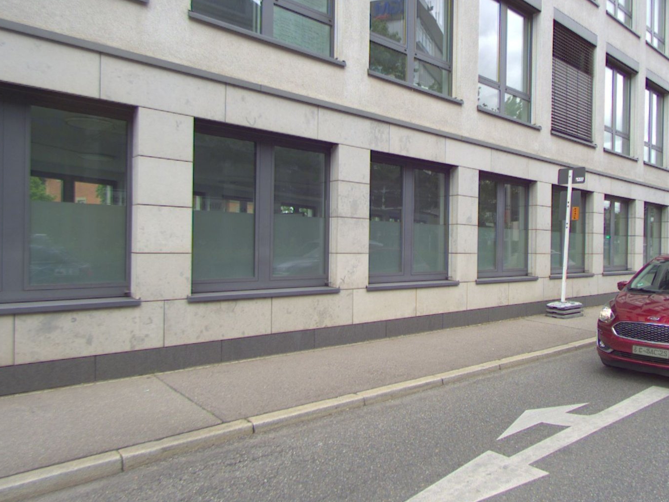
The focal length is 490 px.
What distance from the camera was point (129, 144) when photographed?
5.43m

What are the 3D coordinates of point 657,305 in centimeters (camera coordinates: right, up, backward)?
(378, -61, -556)

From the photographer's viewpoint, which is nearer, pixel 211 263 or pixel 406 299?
pixel 211 263

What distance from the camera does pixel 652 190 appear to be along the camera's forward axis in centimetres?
1401

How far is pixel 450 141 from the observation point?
8.39m

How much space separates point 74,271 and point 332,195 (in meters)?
3.37

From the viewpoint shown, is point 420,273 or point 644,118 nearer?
point 420,273

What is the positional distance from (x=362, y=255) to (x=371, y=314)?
873 millimetres

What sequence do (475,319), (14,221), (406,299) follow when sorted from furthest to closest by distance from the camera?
(475,319)
(406,299)
(14,221)

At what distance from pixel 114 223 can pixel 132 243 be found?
0.27 m

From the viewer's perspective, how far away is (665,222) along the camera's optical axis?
15293 mm

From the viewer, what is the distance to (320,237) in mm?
7075

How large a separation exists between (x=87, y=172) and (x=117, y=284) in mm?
1172

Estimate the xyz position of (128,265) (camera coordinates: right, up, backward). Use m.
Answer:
(-2.22, -0.15, -5.47)

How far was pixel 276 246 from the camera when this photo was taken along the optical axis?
21.7 ft

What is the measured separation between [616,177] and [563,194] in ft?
11.5

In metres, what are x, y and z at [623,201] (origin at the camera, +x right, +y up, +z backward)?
(8.39, 1.37, -13.79)

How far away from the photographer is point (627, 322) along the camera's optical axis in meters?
5.66

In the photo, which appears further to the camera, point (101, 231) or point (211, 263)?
point (211, 263)

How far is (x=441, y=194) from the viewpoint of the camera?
887 cm

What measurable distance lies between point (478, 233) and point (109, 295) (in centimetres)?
620

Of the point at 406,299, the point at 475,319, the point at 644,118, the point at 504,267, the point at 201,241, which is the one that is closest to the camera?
the point at 201,241

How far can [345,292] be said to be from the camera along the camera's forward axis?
706cm
